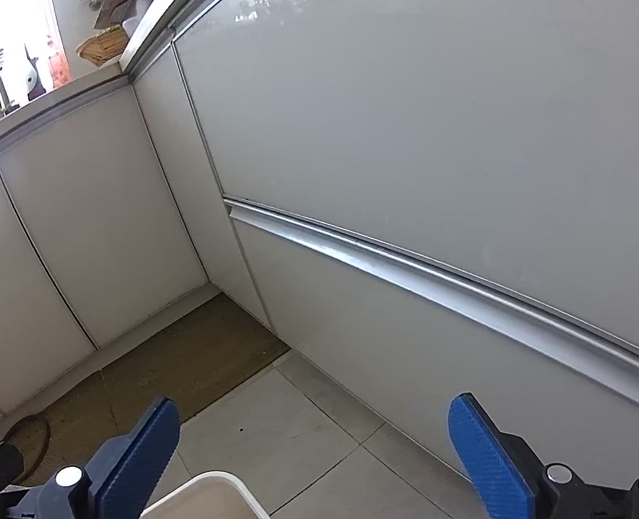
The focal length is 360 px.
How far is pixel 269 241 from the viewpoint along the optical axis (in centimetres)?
55.7

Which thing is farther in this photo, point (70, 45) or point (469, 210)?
point (70, 45)

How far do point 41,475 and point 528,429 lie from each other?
1.064m

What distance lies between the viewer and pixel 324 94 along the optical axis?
30.4cm

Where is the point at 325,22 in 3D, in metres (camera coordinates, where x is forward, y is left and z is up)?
(0.254, -0.006, 0.198)

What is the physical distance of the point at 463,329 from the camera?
0.991 ft

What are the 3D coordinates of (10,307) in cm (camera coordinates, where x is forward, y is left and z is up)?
(69.6, 82.0, -9.4)

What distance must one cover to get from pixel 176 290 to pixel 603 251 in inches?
41.18

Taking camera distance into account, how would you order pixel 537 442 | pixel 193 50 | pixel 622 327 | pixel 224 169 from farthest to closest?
pixel 224 169, pixel 193 50, pixel 537 442, pixel 622 327

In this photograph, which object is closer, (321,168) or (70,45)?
(321,168)

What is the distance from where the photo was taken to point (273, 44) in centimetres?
31.7

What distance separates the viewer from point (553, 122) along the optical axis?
164 mm

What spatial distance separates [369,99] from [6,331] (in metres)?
1.031

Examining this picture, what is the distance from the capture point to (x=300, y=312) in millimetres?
603

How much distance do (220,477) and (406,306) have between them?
10.43 inches

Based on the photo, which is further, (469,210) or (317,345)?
(317,345)

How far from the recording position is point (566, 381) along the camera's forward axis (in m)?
0.222

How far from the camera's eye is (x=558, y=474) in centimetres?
5.9

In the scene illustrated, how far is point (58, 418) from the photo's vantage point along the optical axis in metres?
0.783

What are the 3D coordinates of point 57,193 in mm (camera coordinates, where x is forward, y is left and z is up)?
(730, 655, 188)

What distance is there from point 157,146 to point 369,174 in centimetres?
73.3

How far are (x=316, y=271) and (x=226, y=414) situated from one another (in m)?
0.450

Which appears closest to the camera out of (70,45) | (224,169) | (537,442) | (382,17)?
(382,17)
